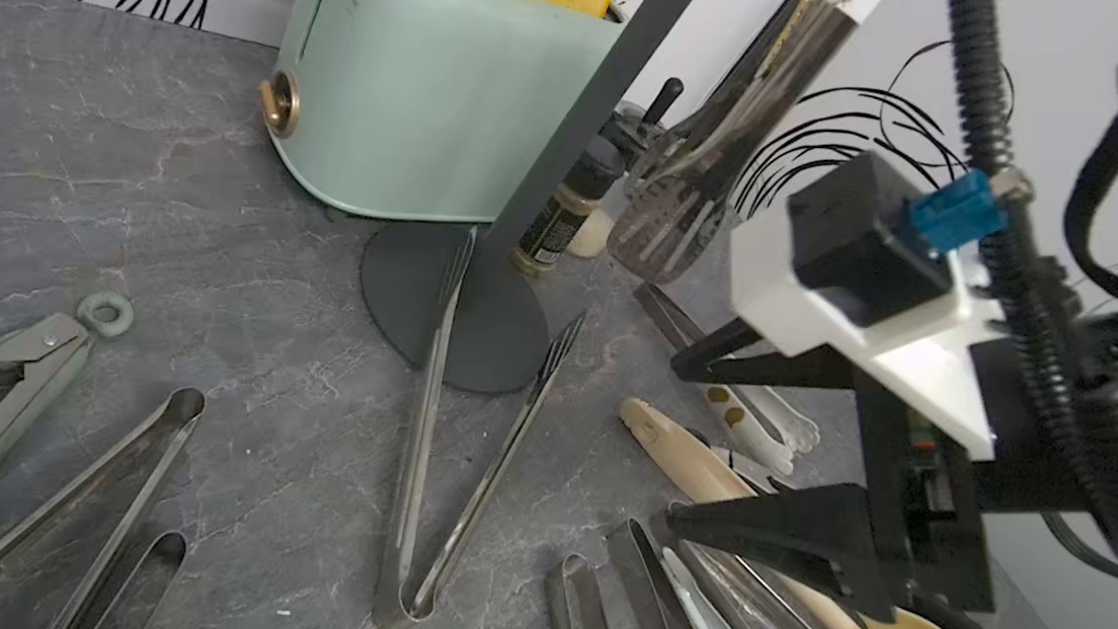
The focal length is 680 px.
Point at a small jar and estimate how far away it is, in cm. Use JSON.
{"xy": [562, 223], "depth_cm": 49.2}
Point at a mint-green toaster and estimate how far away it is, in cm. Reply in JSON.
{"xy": [420, 91], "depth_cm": 39.3}
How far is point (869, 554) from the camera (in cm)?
20.2
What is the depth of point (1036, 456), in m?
0.200
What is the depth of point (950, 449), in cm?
20.4
